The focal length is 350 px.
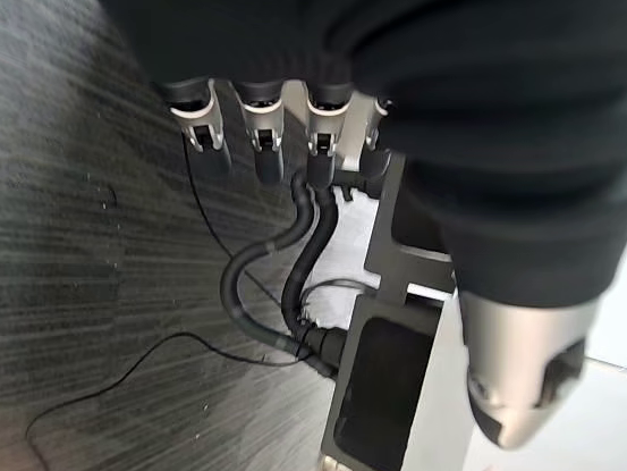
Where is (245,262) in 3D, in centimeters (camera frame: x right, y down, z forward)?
(-14.6, 5.9, 75.7)

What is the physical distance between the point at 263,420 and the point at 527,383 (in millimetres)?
1512

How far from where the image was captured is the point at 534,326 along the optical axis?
66mm

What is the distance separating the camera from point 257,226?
1112mm

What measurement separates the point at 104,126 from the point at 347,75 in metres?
0.748

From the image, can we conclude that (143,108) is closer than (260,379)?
Yes

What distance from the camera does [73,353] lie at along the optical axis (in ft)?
2.297

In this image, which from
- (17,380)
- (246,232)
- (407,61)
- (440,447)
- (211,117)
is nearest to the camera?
(407,61)

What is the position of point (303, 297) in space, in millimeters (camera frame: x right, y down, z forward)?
(-21, 129, 718)

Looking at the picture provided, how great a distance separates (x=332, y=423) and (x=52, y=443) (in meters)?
0.601

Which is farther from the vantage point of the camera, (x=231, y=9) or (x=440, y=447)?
(x=440, y=447)

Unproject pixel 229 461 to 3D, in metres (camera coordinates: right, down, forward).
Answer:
(-0.309, 0.828, 1.237)

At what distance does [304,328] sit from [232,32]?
65.1cm

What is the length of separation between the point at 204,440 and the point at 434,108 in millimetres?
1298

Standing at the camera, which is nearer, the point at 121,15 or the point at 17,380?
the point at 121,15

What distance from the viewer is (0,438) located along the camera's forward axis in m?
0.612

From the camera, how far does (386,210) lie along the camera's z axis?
1.658 feet

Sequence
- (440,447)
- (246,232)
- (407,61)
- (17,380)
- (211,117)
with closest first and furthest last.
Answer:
1. (407,61)
2. (211,117)
3. (440,447)
4. (17,380)
5. (246,232)

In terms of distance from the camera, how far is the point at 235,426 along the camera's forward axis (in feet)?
4.010

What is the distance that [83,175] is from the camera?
670mm

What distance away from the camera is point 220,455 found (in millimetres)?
1183

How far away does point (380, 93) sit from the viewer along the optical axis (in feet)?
0.214

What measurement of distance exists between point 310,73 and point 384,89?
23 mm
